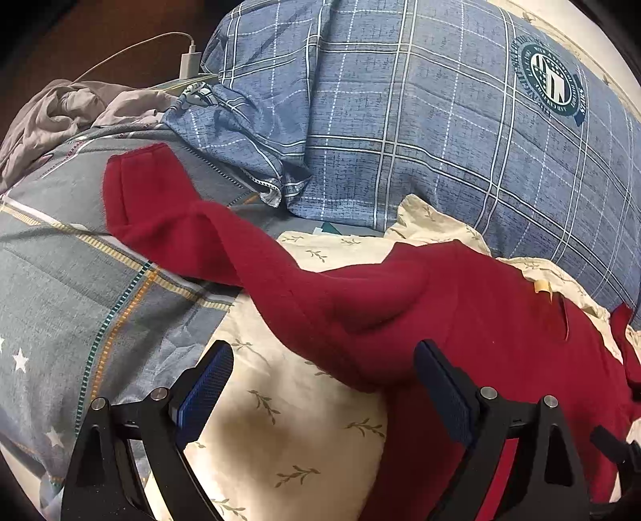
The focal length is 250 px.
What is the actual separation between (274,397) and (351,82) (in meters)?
0.350

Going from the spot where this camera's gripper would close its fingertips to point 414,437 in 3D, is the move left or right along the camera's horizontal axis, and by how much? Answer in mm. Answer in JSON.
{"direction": "right", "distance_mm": 59}

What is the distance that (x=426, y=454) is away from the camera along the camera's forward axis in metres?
0.116

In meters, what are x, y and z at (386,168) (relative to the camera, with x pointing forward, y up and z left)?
(0.283, 0.132, -0.079)

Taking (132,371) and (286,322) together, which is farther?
(132,371)

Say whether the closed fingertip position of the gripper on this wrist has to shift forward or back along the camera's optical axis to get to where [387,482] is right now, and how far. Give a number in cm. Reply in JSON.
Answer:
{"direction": "back", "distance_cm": 2.1}

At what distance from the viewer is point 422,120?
0.810 feet

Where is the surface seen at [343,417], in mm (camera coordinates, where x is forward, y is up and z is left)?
(140, -90, -14)

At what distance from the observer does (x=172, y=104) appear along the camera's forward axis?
21.5 cm

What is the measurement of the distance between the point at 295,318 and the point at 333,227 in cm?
22.2

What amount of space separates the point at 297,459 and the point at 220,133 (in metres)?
0.326

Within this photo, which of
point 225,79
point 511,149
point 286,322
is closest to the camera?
point 286,322

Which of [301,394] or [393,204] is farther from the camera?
[393,204]

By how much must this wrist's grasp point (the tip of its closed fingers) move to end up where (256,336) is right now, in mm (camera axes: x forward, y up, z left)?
(55, -12, 50)

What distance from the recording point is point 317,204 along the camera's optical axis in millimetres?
336

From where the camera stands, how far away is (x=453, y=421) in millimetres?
68

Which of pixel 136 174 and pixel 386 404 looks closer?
pixel 386 404

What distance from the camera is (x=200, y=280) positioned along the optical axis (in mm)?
214

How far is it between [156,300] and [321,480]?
179 mm

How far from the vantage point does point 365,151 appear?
279mm

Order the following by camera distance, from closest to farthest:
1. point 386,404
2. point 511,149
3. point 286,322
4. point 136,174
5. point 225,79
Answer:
point 286,322
point 386,404
point 136,174
point 511,149
point 225,79

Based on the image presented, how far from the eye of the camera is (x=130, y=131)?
185 mm

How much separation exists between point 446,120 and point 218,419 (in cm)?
37.8

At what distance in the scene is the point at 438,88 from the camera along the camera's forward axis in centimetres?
22.5

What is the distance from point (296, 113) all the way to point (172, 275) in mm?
233

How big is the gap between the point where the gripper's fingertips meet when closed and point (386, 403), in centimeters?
6.9

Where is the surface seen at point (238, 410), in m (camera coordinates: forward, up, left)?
(0.141, -0.088, 0.055)
